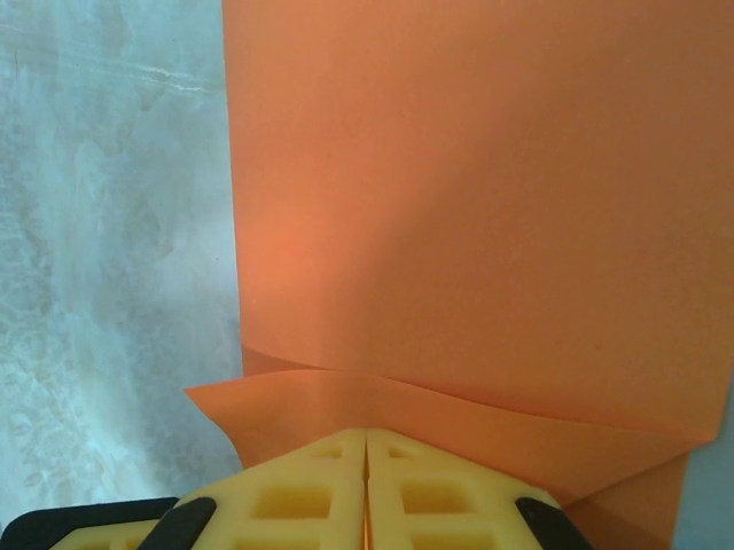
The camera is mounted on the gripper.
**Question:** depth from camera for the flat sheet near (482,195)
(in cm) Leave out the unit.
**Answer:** 7.2

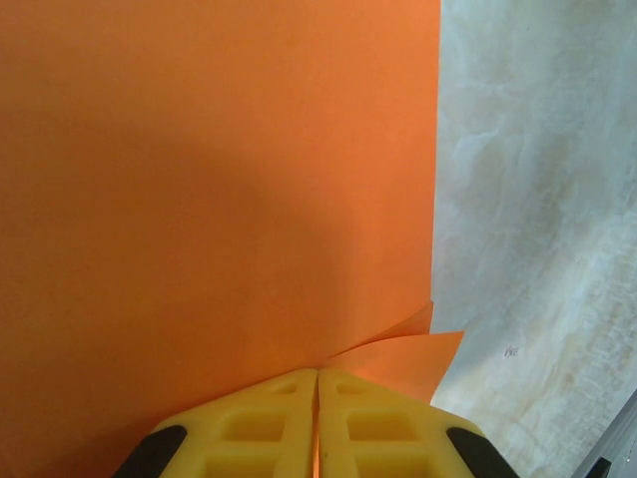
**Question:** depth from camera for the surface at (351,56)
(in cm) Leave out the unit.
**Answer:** 7.4

